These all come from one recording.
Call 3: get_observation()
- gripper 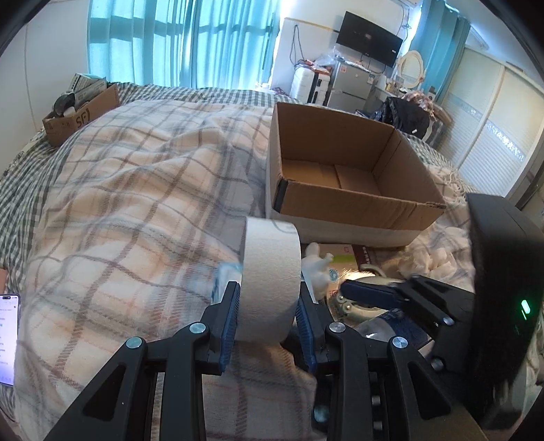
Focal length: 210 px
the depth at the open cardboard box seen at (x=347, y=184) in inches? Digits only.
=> 13.8
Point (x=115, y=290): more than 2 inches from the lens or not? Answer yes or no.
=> yes
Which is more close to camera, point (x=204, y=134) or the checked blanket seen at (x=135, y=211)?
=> checked blanket seen at (x=135, y=211)
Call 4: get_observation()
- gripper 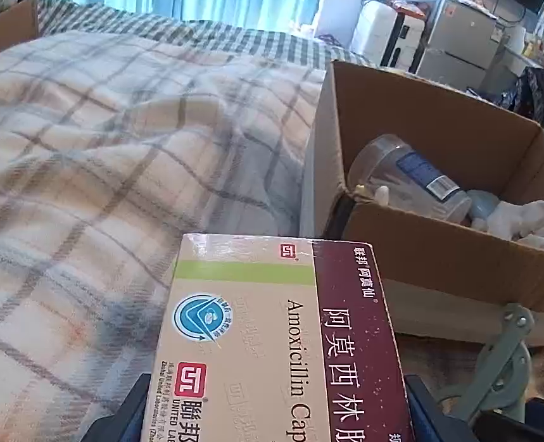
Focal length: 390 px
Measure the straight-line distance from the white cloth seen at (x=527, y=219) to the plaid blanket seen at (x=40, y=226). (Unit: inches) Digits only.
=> 13.6
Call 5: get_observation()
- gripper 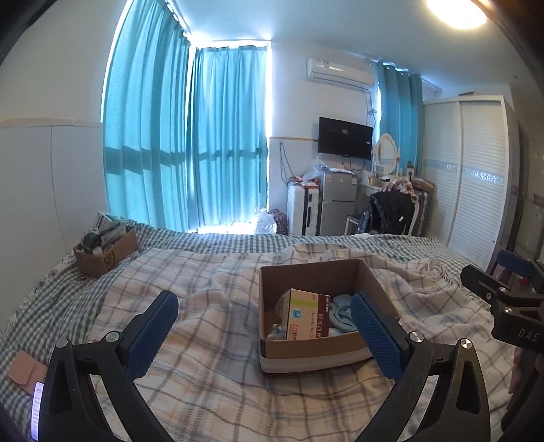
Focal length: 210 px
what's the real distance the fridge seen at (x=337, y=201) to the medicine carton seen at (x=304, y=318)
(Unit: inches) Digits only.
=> 78.9
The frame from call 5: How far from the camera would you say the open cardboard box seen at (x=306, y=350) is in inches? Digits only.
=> 9.9
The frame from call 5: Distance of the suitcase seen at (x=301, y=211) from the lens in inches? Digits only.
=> 83.4
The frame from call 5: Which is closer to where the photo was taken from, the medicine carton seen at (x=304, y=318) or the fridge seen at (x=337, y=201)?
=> medicine carton
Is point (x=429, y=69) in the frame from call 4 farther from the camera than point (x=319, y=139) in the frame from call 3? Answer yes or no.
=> yes
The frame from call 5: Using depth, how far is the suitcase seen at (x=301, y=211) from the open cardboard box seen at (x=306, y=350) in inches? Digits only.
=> 76.2
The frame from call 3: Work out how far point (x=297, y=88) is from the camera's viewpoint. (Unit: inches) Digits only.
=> 67.6
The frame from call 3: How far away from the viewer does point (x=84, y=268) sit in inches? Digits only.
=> 4.2
